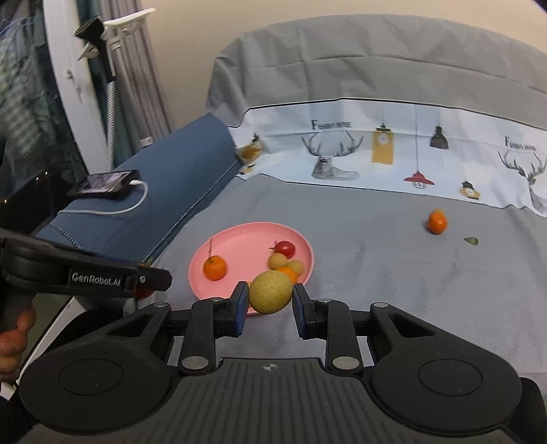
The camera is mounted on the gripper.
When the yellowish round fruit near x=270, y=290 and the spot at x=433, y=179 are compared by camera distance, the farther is the spot at x=433, y=179.
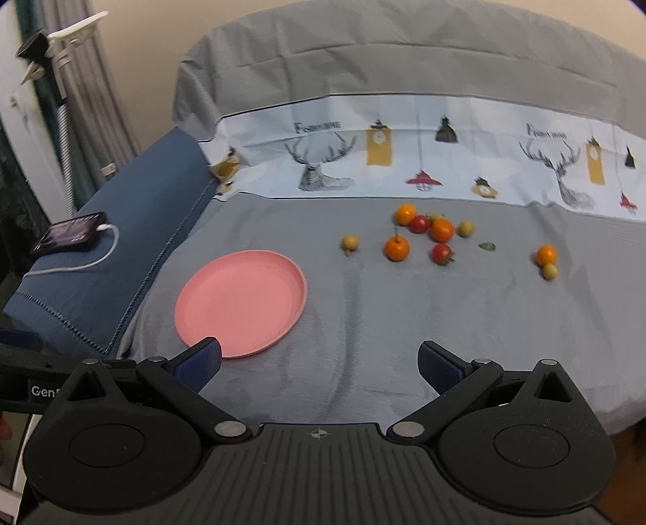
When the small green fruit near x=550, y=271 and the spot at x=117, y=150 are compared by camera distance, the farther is the spot at x=117, y=150.
